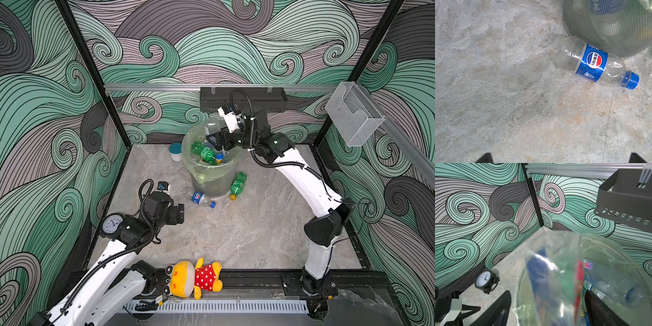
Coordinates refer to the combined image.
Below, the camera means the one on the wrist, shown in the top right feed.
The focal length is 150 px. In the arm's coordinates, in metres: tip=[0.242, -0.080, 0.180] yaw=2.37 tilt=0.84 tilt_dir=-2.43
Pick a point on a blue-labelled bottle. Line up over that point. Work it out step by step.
Blue-labelled bottle: at (595, 63)
Going straight down, the gripper lands at: (549, 145)
Error right in the picture ≈ 0.072 m
Error up in the picture ≈ 0.121 m
Picture right, in the arm's axes = (cos(yaw), sin(yaw)) = (cos(2.37), sin(2.37)) = (-0.717, 0.697)
Picture up, in the arm's axes = (-sin(yaw), cos(yaw)) = (-0.697, -0.717)
Move = error right · picture right + error up · picture up = 0.072 · (-0.717, 0.697) + 0.121 · (-0.697, -0.717) = (-0.136, -0.037) m
Target = tip + move = (0.242, -0.080) + (-0.136, -0.037) = (0.106, -0.117) m
Distance to move = √((-0.136)² + (-0.037)²) = 0.141 m
Lined up before moving (within 0.02 m)? 0.141 ≥ 0.02, so no
